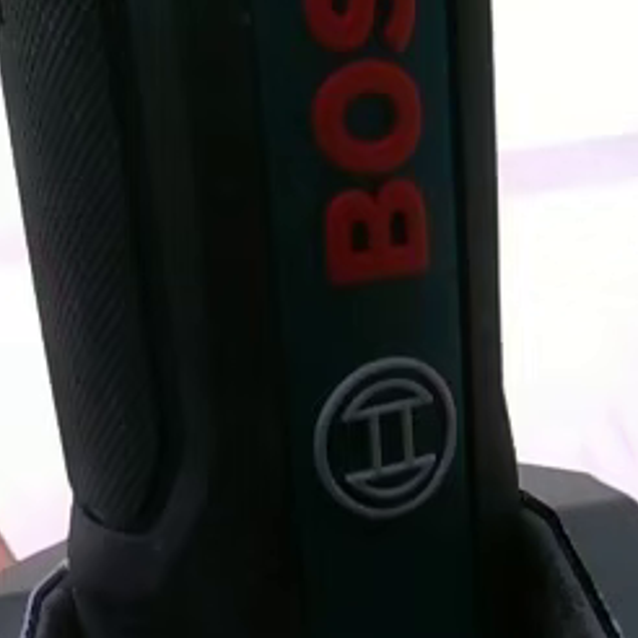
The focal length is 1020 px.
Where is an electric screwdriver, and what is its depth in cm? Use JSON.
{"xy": [245, 27], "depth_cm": 5.7}
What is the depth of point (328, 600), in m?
0.07
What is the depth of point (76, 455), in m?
0.07
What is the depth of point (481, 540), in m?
0.07
